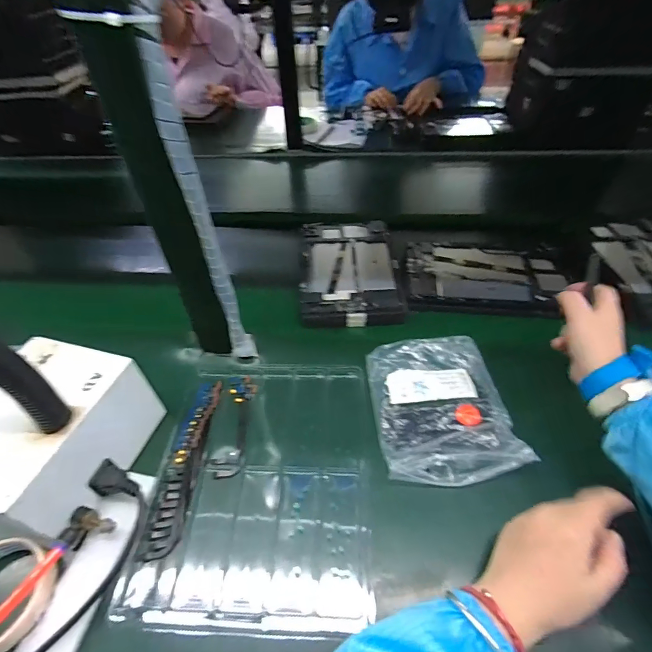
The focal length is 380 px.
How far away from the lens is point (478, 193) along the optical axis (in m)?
1.233

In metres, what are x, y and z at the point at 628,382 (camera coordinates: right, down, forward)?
(0.264, 0.049, 0.333)

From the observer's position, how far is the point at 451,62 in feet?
3.712

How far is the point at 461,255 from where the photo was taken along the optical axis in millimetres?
623

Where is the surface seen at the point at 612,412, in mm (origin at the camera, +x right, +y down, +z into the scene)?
(265, 80, 352)

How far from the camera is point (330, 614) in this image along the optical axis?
31.8 cm

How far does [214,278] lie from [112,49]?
0.210 metres

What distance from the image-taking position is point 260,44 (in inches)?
47.80

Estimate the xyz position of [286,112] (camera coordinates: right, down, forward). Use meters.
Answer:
(-0.093, -0.504, 0.899)

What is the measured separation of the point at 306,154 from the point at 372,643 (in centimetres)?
96.5

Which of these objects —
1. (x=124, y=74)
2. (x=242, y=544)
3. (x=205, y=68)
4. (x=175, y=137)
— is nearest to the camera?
(x=124, y=74)

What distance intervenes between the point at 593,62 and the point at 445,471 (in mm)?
935

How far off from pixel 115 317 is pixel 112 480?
309 mm

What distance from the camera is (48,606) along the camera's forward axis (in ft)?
1.064

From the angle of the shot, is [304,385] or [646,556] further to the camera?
[304,385]

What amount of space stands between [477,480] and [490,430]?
54mm

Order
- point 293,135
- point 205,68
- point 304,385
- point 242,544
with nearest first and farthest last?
point 242,544
point 304,385
point 293,135
point 205,68

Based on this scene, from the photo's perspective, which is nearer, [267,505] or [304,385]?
[267,505]

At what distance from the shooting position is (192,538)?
35.9 cm

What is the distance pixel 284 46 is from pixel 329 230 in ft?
1.447

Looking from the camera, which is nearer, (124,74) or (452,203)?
(124,74)

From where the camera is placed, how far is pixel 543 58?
0.862 m

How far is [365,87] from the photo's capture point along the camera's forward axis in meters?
1.196
